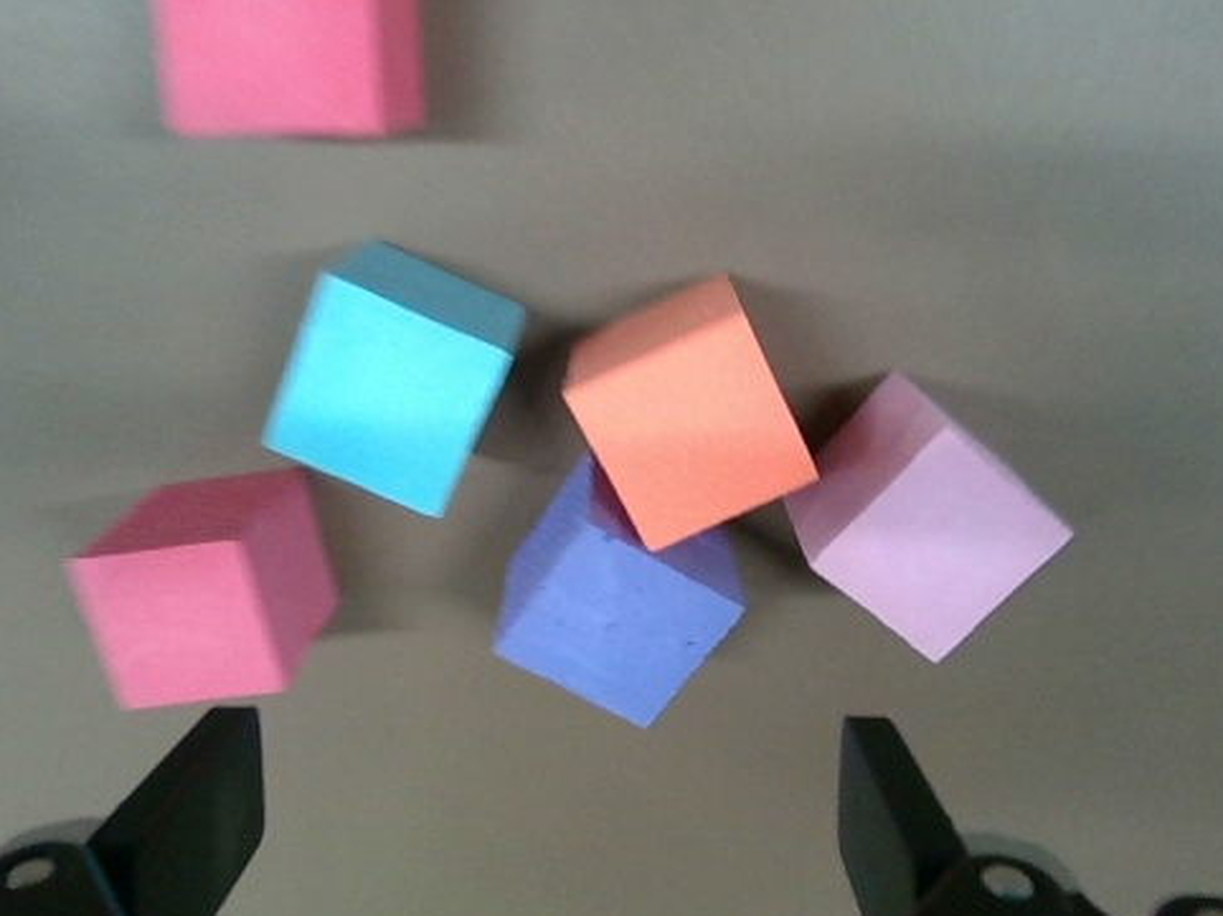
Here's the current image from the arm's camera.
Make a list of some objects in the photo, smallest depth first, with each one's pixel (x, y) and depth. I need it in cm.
1. orange cube: [678, 402]; 29.6 cm
2. cyan cube: [394, 371]; 29.6 cm
3. pink cube: [909, 516]; 30.8 cm
4. pink cube: [216, 587]; 31.7 cm
5. cyan cube: [610, 620]; 32.3 cm

